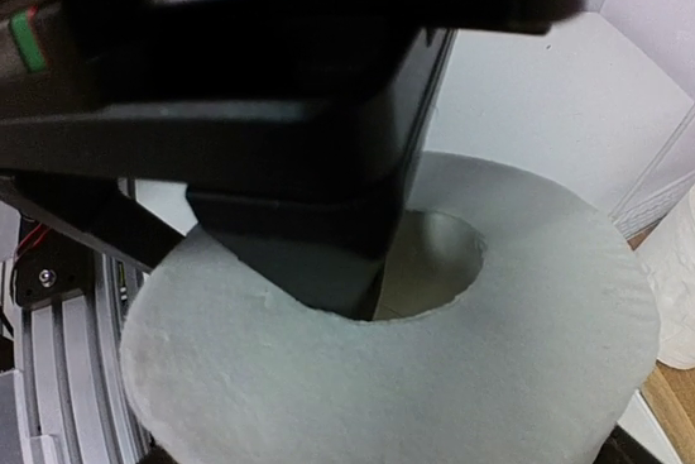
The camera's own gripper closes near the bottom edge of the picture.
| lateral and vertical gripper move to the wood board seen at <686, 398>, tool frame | Right by 22 cm, down by 14 cm |
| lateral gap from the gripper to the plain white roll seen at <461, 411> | Right by 1 cm |
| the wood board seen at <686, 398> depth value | 26 cm |
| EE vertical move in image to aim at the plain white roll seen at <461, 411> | Up |
